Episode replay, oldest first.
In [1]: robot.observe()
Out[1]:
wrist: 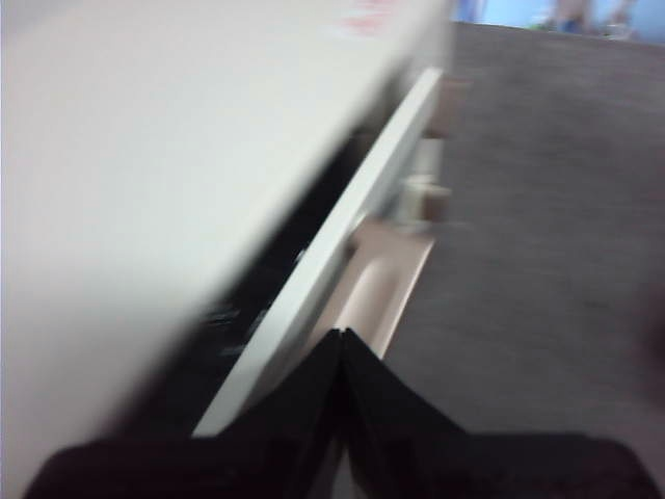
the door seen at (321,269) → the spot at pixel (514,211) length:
28.5 centimeters.
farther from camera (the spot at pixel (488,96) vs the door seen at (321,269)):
The spot at pixel (488,96).
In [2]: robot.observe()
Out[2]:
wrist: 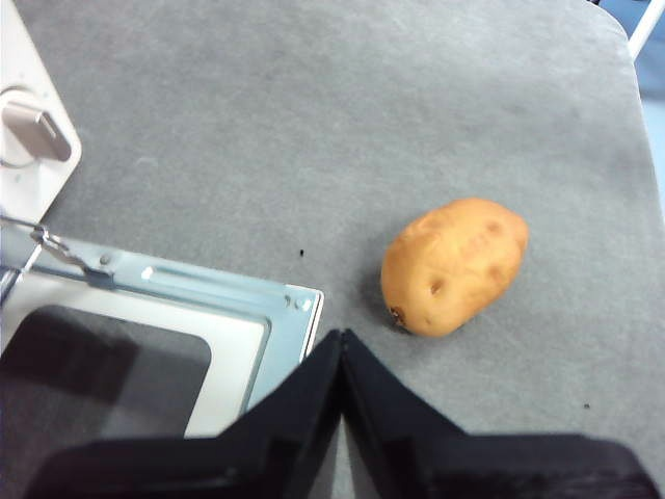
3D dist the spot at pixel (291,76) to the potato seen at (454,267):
22.3 centimeters.
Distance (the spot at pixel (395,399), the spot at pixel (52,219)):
27.1 centimeters.
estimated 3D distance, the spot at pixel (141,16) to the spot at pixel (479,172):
30.2 centimeters.
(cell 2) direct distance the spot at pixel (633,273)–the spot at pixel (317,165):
22.6 centimeters.
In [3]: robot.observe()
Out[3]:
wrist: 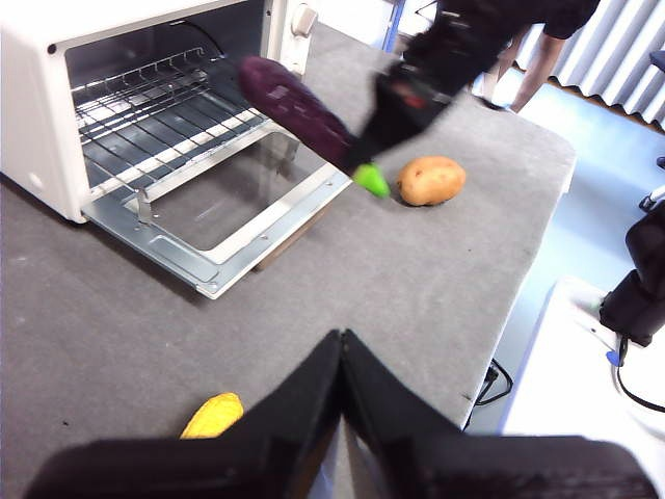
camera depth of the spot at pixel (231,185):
56.6 centimeters.
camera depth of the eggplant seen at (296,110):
40.1 centimeters.
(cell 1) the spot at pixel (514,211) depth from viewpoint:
38.6 centimeters.
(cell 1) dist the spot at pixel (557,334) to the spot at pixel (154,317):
27.0 centimeters.
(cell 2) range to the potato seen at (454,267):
24.0 centimeters.
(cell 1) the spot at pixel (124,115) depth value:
19.1 centimeters.
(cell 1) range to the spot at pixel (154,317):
14.3 centimeters.
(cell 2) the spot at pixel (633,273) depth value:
31.7 centimeters.
